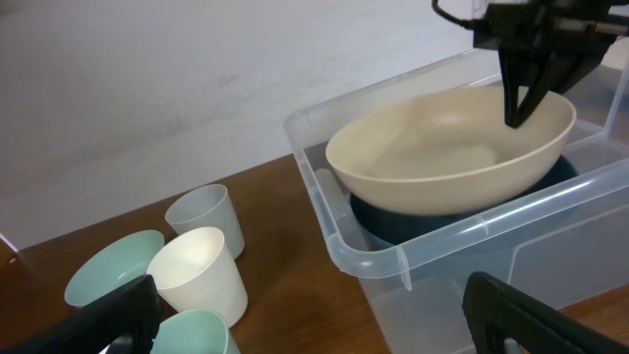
<question>Estimate the camera's range to the point at 53,171. Report lengths in centimetres.</question>
<answer>56.7 centimeters.</answer>
<question>Let me know the depth of the point at 603,284. Report lengths in centimetres.</question>
<answer>23.4 centimeters.</answer>
<question>Say the depth of the point at 518,293. Report lengths in centimetres.</question>
<answer>7.7 centimeters.</answer>
